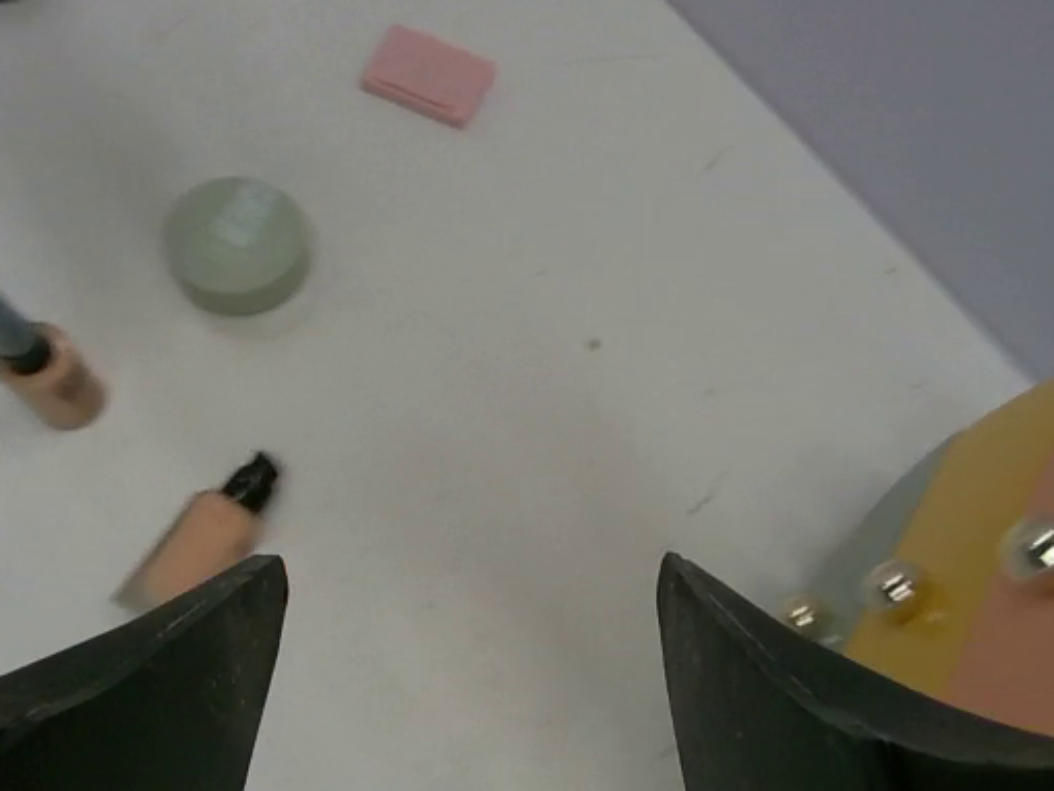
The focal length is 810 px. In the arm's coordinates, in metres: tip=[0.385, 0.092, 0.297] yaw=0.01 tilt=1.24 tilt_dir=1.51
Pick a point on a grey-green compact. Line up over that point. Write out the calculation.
Grey-green compact: pixel (239, 245)
Going straight down, the gripper lands at: (377, 707)
Gap right in the image ≈ -0.095 m
Gap up in the image ≈ 0.246 m
Image right, in the arm's axes = (cos(yaw), sin(yaw)) = (cos(0.01), sin(0.01)) = (1.000, 0.010)
Image up, in the arm's axes = (-sin(yaw), cos(yaw)) = (-0.010, 1.000)
Move = gap right × image right + gap up × image up = -0.095 × (1.000, 0.010) + 0.246 × (-0.010, 1.000) = (-0.097, 0.245) m
New position = tip + move = (0.385, 0.092) + (-0.097, 0.245) = (0.288, 0.337) m
Length of the move = √((-0.097)² + 0.245²) = 0.264 m
Lined up before the move (within 0.02 m)? 0.264 ≥ 0.02, so no
